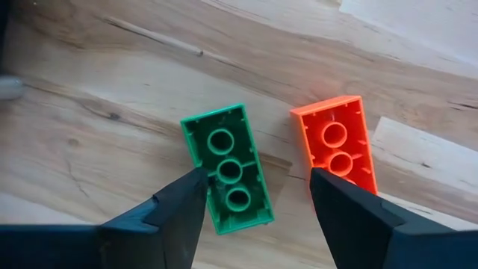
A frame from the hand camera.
Side of the small green studded plastic brick located at 226,166 with respect to the end effector: left or right? left
find the forward offset of the small green studded plastic brick located at 226,166 from the fingertips along the gripper's pointing direction
(Unit: mm) ~20 mm
